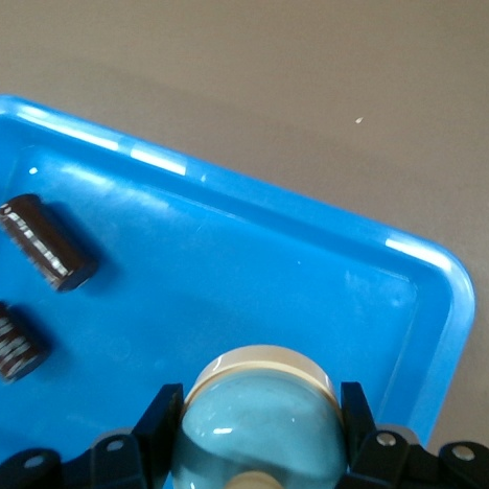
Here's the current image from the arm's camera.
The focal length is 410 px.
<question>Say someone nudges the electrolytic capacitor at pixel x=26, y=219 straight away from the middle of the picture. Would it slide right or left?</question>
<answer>left</answer>
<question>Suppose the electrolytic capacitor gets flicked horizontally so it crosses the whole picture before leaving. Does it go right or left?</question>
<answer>right</answer>
